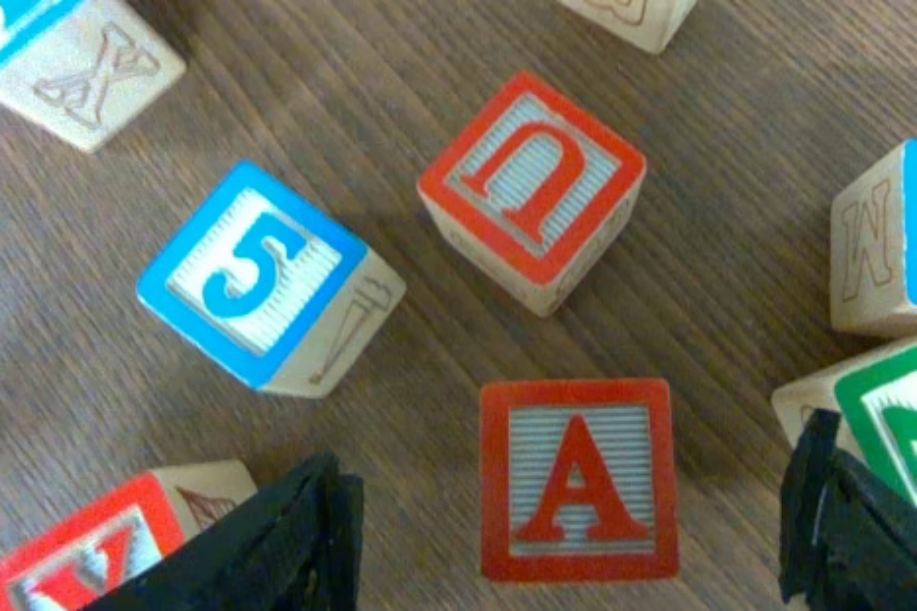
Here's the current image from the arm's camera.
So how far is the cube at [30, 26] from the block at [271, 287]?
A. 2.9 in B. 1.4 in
A. 2.9 in
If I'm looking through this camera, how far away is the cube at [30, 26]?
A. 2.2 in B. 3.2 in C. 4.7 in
C. 4.7 in
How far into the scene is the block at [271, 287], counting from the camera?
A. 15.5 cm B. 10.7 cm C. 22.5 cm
B. 10.7 cm
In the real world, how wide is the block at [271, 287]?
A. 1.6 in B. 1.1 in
A. 1.6 in
